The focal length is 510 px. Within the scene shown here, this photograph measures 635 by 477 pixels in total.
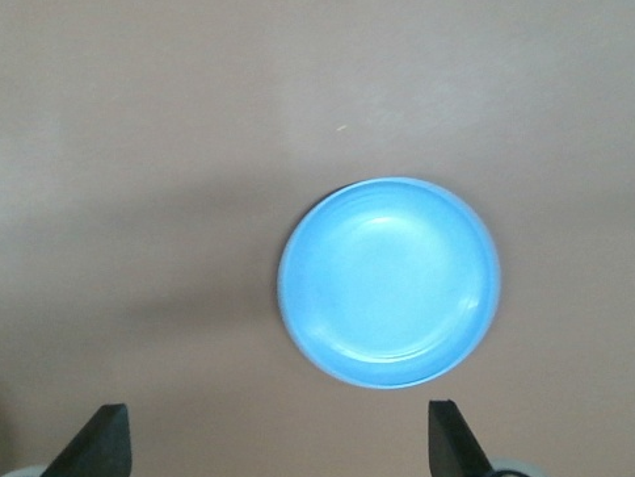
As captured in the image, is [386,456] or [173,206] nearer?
[173,206]

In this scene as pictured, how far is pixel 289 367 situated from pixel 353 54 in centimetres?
30.3

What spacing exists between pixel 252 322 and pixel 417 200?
19.7 centimetres

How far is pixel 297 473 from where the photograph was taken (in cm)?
52.5

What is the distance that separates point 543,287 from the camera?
1.606 ft

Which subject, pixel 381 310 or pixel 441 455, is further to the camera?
pixel 381 310

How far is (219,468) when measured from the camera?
0.53 meters

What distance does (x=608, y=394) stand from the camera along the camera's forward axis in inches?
20.02

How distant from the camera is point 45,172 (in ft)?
1.55

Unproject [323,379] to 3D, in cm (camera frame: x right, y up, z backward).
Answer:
(0.6, -13.9, -50.7)

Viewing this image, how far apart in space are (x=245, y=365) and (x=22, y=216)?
10.19 inches

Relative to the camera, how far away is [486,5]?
444 millimetres

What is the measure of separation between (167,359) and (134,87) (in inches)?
10.35

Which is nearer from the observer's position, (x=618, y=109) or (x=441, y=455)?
(x=441, y=455)

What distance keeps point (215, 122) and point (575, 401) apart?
0.45 metres

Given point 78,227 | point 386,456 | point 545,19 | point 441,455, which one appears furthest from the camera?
point 386,456

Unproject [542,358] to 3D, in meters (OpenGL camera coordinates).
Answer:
(0.221, -0.117, -0.502)

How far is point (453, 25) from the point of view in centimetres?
44.7

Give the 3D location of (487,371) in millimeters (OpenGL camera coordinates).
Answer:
(167, -131, -505)

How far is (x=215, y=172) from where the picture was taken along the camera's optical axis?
472 millimetres

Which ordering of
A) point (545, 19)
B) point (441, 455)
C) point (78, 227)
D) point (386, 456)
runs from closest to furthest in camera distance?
point (441, 455), point (545, 19), point (78, 227), point (386, 456)

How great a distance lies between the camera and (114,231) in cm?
48.3

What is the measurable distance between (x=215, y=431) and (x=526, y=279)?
343 mm
